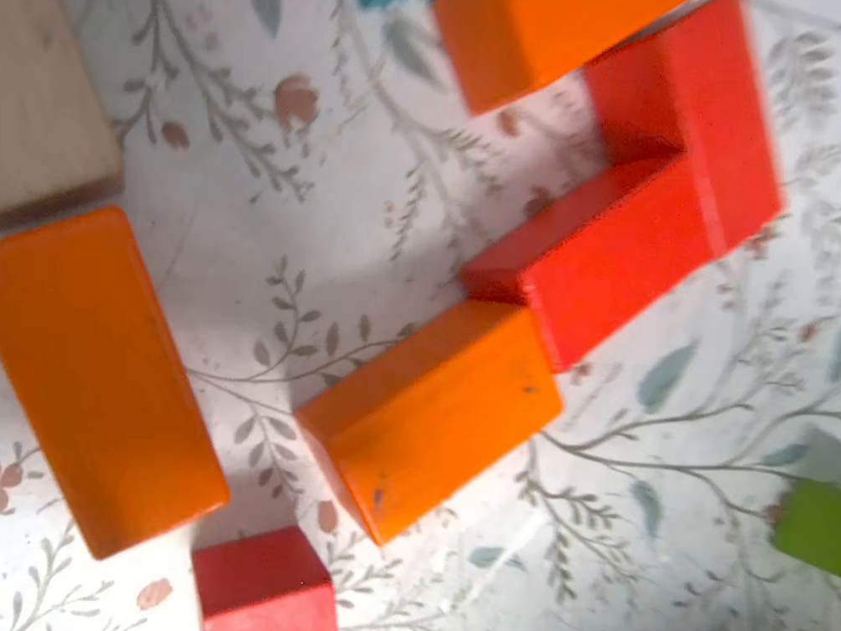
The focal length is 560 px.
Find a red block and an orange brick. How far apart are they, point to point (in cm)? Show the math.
Red block: pixel (266, 591), depth ≈ 12.7 cm
Orange brick: pixel (60, 287), depth ≈ 10.1 cm
Gap in the image plane ≈ 6.9 cm
Depth gap = 12.7 - 10.1 = 2.6 cm
Straight-line distance = sqrt(gap in the image plane^2 + depth gap^2) = sqrt(6.9^2 + 2.6^2) = 7.4 cm
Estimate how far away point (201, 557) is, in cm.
14.3
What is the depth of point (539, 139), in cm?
16.3
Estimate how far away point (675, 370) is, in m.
0.196
